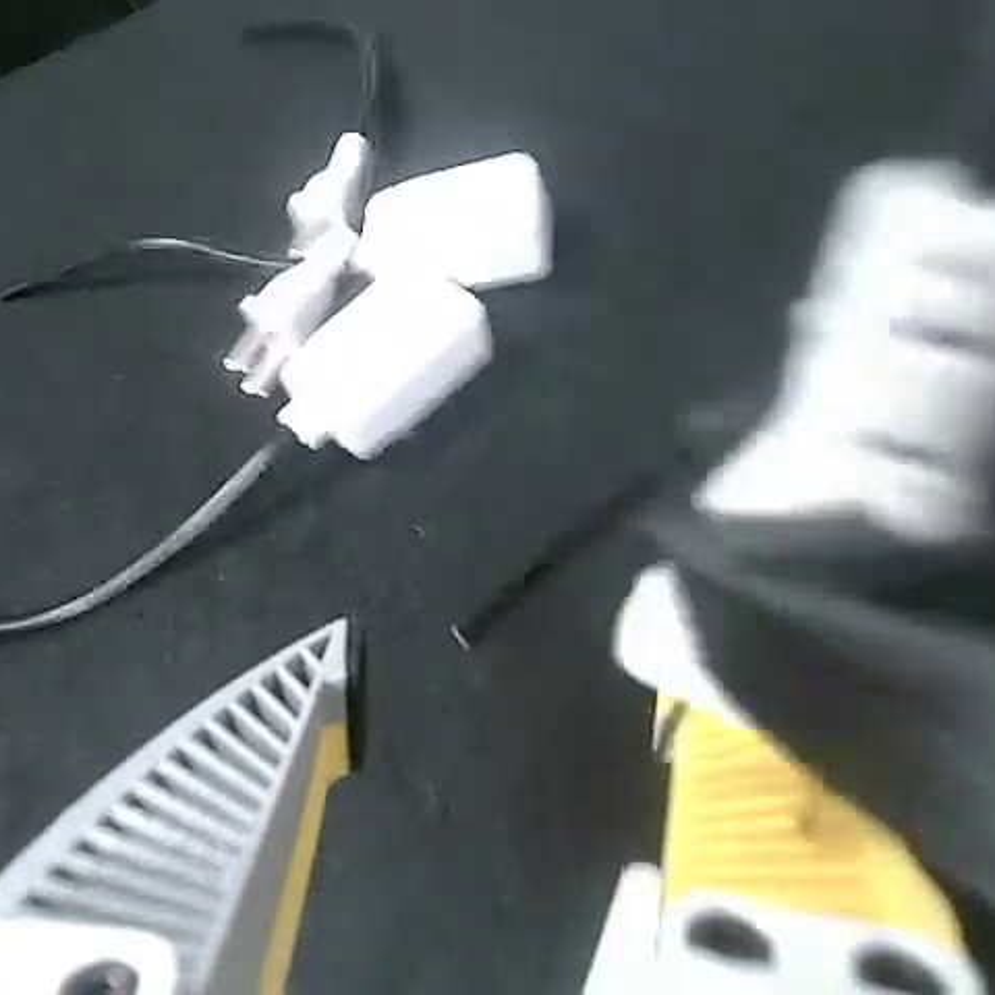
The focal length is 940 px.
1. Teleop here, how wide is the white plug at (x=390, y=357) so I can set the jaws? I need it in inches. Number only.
2.4
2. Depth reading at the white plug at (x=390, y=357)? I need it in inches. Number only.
9.9
